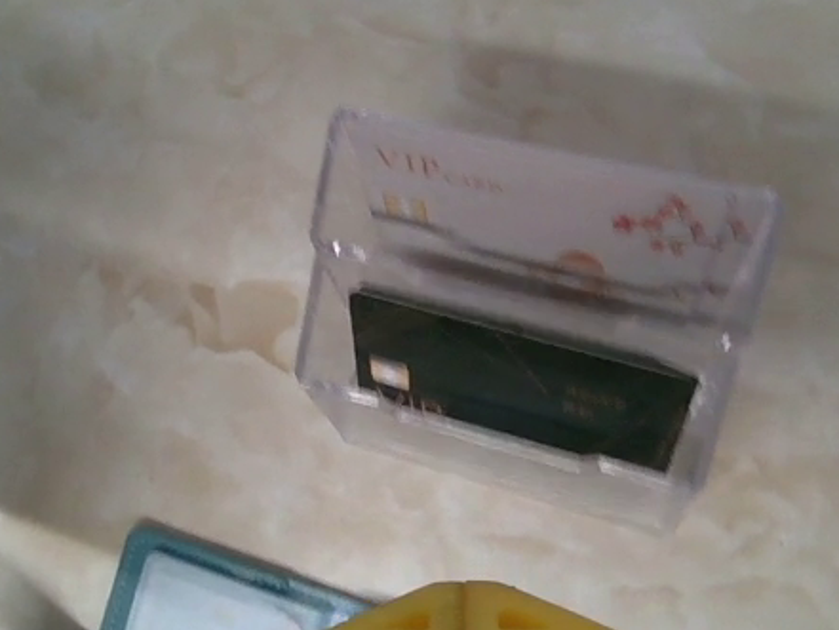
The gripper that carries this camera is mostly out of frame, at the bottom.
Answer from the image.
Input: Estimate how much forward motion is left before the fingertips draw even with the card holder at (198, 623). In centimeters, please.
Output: Roughly 10.1 cm.
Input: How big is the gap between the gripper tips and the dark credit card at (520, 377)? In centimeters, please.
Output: 9.8 cm in a straight line.
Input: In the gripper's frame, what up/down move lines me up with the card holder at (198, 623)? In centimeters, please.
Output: Move the gripper 10.8 cm down.
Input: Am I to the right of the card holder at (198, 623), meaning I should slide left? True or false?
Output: true
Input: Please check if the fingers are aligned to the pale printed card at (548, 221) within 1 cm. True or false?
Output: false
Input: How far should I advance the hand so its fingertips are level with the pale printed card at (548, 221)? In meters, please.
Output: 0.104 m in the pointing direction.
